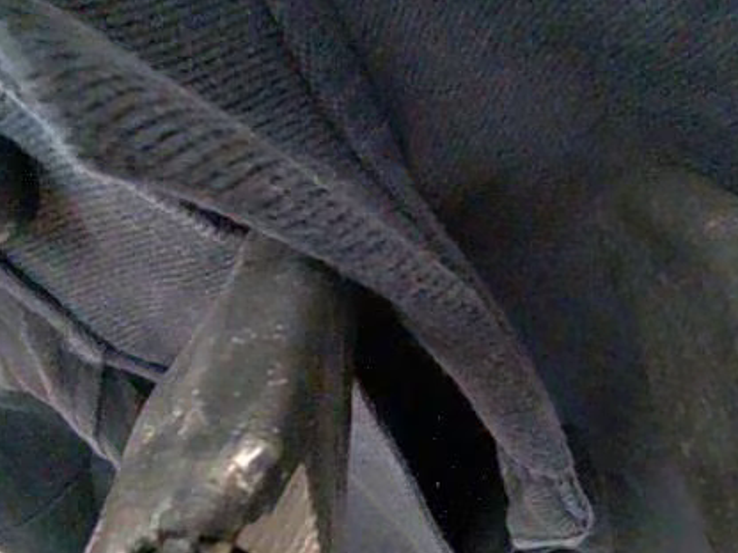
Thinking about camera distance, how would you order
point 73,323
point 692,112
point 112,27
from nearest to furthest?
point 112,27
point 692,112
point 73,323

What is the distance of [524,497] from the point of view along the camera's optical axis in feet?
0.38

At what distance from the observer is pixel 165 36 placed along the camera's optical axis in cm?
6.3

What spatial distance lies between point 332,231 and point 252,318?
0.01 m

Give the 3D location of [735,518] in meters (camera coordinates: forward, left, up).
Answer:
(0.065, -0.035, -0.023)

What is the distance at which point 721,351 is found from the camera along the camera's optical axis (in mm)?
64

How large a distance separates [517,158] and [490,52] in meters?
0.02

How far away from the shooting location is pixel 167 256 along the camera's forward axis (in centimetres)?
10.4

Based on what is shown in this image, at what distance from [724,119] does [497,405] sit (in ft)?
0.15

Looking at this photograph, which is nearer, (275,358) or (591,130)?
(275,358)

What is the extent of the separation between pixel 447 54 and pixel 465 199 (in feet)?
0.07

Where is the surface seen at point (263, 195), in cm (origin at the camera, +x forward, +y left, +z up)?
(6.8, 1.0, 0.8)

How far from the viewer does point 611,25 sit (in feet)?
0.26

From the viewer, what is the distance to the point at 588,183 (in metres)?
0.09

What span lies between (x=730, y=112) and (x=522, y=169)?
2.6 cm

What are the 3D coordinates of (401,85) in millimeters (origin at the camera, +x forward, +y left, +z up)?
(82, -4, 22)

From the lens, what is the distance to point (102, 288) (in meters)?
0.12

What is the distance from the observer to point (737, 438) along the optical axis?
0.207 ft

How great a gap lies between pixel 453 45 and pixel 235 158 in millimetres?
30

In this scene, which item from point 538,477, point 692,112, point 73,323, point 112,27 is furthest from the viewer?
point 73,323

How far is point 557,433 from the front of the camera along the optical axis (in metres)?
0.10

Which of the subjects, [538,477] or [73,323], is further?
[73,323]

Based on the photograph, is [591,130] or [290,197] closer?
[290,197]
